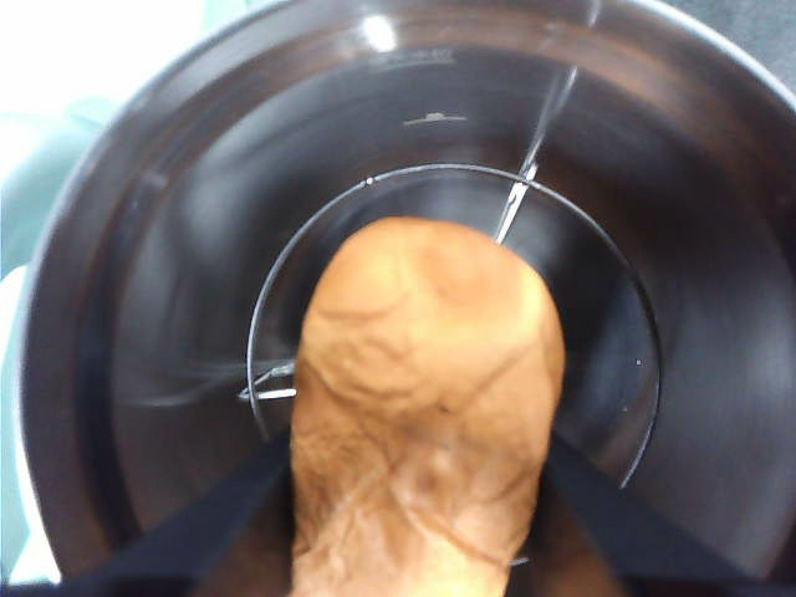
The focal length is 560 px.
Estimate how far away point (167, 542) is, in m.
0.074
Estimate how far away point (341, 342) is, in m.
0.085
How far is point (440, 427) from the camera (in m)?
0.081
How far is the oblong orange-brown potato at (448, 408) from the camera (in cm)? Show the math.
True span ≈ 4.1 cm
Opposite edges: (294, 406), (555, 410)
Span in pixels = √((555 - 294)² + (410 - 406)²) = 261 px
Distance = focal length · true span / span in pixels = 560 · 4.1 / 261 = 8.8 cm
